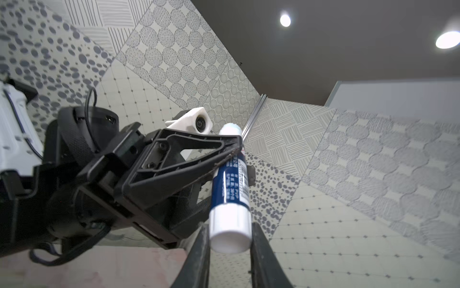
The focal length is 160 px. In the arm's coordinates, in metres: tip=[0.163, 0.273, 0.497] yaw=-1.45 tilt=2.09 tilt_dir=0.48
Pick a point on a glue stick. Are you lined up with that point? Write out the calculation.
Glue stick: at (230, 227)
Going straight down, the gripper lands at: (228, 232)
Error right in the picture: about -0.004 m
Error up in the picture: about -0.019 m, after correcting for the viewing angle (in raw pixels, the point is above the landing spot)
Picture right, in the arm's axes = (cos(yaw), sin(yaw)) = (cos(-1.45), sin(-1.45)) = (0.121, -0.993)
Picture up, in the arm's axes = (-sin(yaw), cos(yaw)) = (0.993, 0.121)
Move = error right * picture right + error up * picture up = -0.004 * (0.121, -0.993) + (-0.019) * (0.993, 0.121) = (-0.019, 0.002) m
Target = tip + move = (0.163, 0.273) + (-0.019, 0.002) = (0.144, 0.275) m
Distance to move = sqrt((-0.019)^2 + 0.002^2) = 0.019 m
Lined up (within 0.02 m)? 0.019 < 0.02, so yes
